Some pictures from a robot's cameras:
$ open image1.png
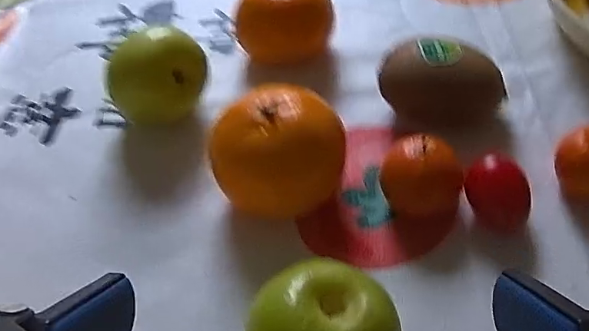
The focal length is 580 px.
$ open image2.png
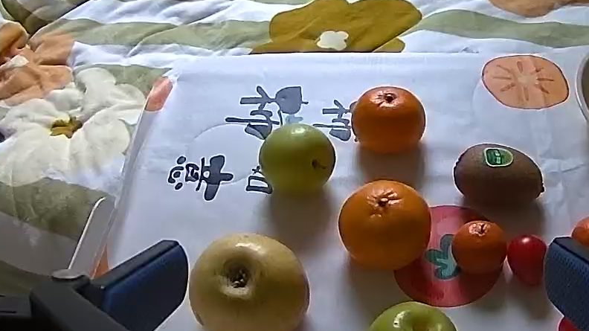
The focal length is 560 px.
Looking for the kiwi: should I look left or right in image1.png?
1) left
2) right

2) right

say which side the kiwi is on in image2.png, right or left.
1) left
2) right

2) right

